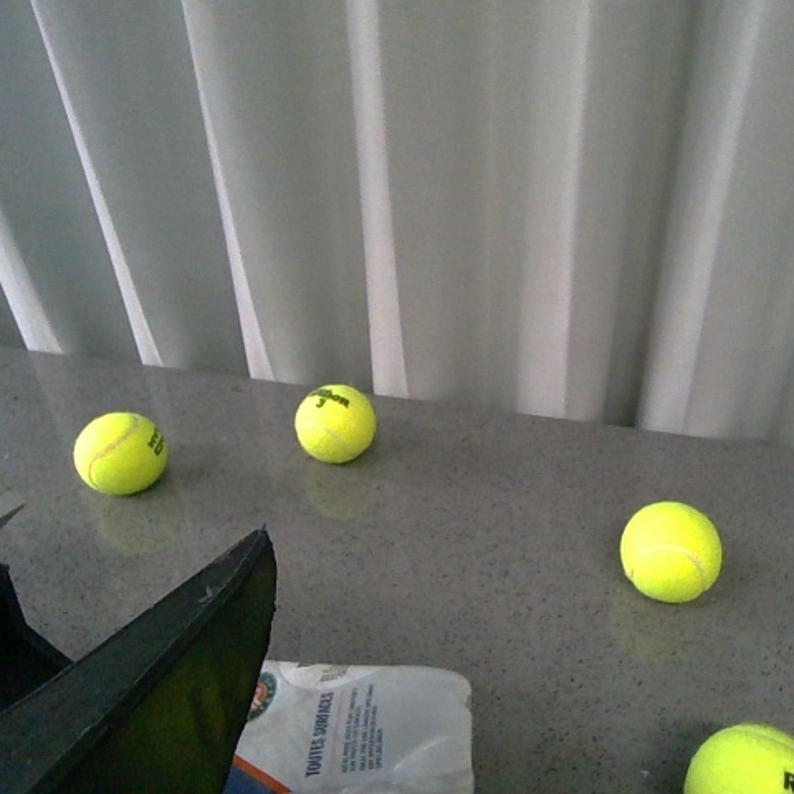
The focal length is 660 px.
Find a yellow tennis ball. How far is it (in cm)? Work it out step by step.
Pixel: (670, 545)
Edge pixels: (670, 502), (670, 602)
Apparent size = 602 - 502 = 100 px
Actual size ~ 6.7 cm
Depth = focal length * actual size / apparent size = 660 * 6.7 / 100 = 44.2 cm
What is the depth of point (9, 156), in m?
0.63
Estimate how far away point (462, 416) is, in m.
0.67
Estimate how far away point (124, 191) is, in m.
0.61
